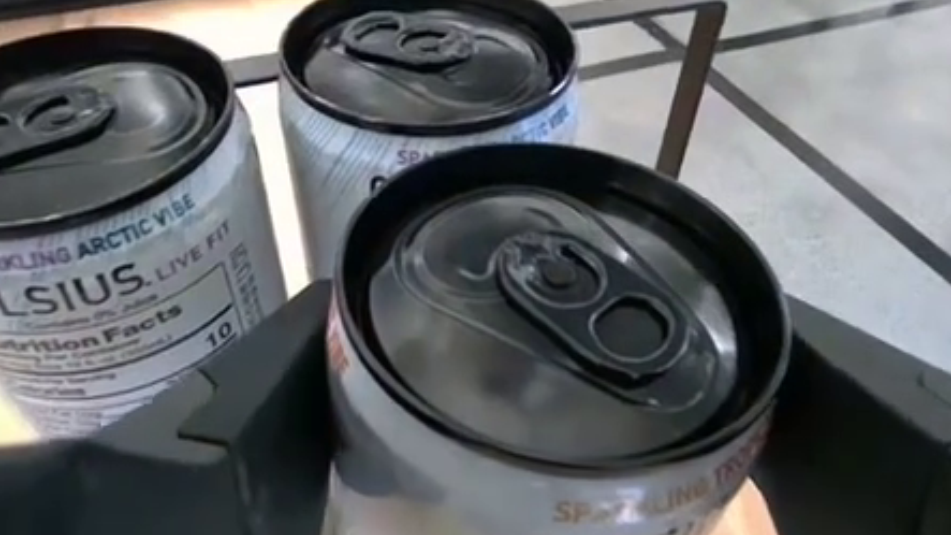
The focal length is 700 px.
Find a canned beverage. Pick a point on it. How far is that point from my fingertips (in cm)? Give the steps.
Where the fingertips would meet: pixel (525, 321), depth: about 10.9 cm
Canned beverage: pixel (430, 56), depth: about 12.4 cm
Forward = object depth - fingertip depth = 12.4 - 10.9 = 1.5 cm
Right of the fingertips: about -1.5 cm
Down from the fingertips: about -4.4 cm
Total distance = sqrt(forward^2 + right^2 + down^2) = sqrt(1.5^2 + (-1.5)^2 + (-4.4)^2) = 4.9 cm
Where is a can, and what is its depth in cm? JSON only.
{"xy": [59, 166], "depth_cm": 10.4}
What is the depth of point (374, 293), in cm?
8.6
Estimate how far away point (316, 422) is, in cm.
9.1
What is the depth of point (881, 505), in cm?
7.3
